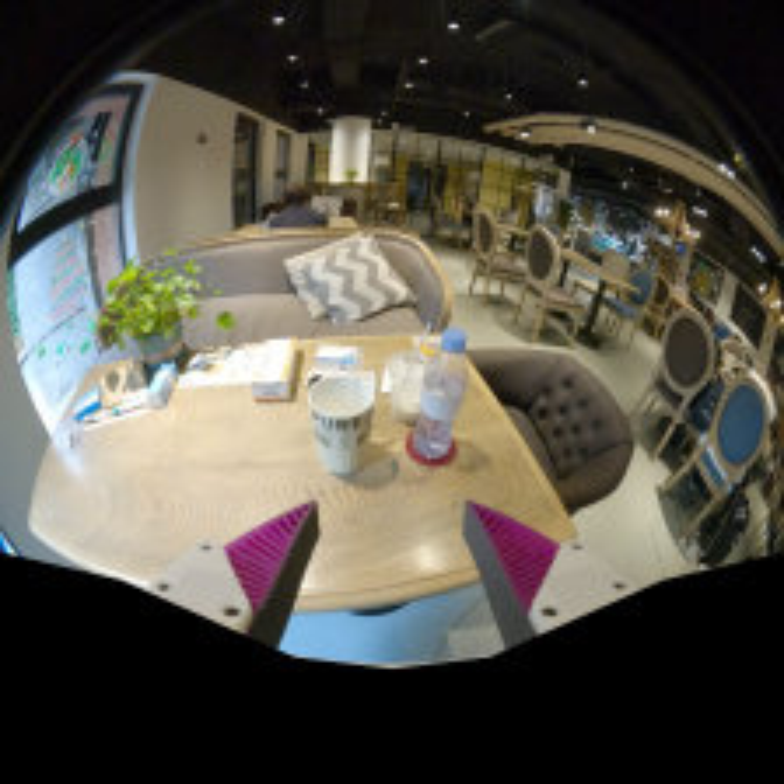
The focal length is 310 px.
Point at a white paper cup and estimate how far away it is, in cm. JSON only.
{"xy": [334, 432], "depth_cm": 38.9}
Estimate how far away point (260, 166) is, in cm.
334.8
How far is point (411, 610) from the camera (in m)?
0.826
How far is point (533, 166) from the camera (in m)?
4.790
